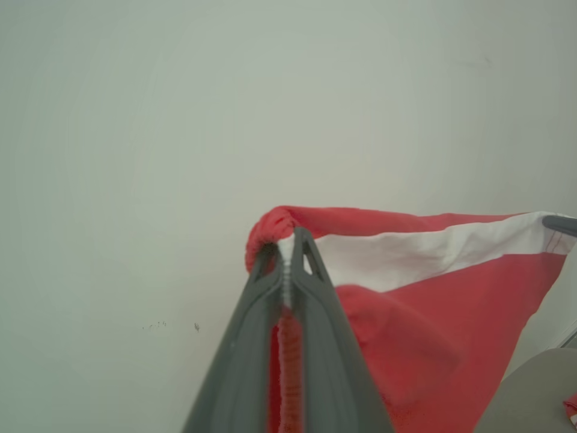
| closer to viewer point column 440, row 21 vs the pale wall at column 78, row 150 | pale wall at column 78, row 150 |
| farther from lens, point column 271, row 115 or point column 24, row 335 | point column 271, row 115 |
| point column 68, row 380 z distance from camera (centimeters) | 24.3 |
